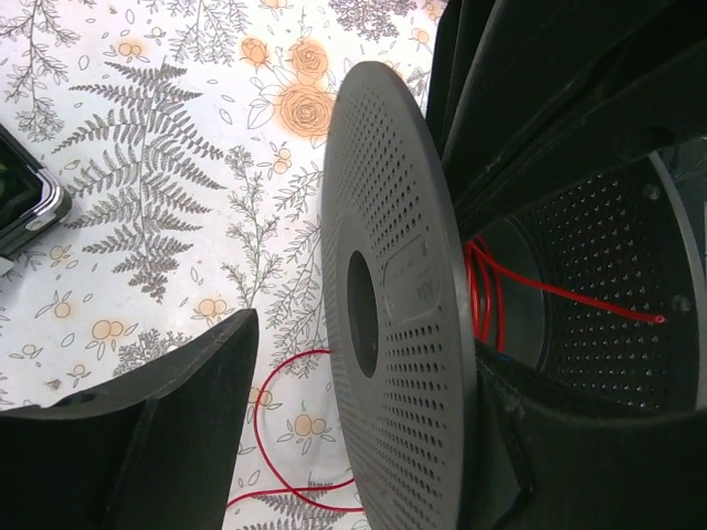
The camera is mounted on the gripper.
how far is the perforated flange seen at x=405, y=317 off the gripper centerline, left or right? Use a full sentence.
Lining my fingers up with the perforated flange seen at x=405, y=317 takes a sideways move of 1.8cm to the right.
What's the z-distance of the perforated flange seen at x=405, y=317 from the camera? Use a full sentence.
The perforated flange seen at x=405, y=317 has a depth from the camera of 12.0cm.
